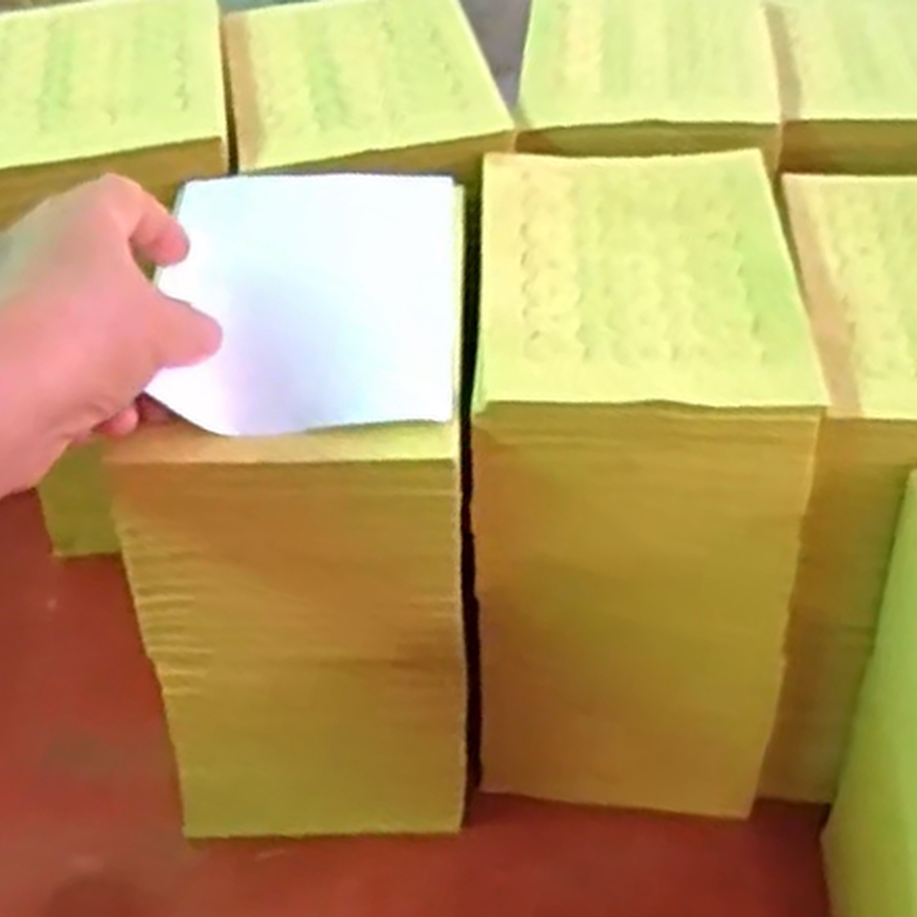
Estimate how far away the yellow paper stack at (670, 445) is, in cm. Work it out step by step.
Opposite edges: (649, 156), (649, 809)
Physical size ≈ 27.7 cm
Apparent size = 809 - 156 = 653 px
Focal length ≈ 1320 px
Distance from the camera = focal length × physical size / apparent size = 1320 × 27.7 / 653 = 56.0 cm
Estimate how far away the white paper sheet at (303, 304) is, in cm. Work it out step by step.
Opposite edges: (156, 285), (459, 285)
Physical size ≈ 11.3 cm
Apparent size = 459 - 156 = 303 px
Distance from the camera = focal length × physical size / apparent size = 1320 × 11.3 / 303 = 49.2 cm
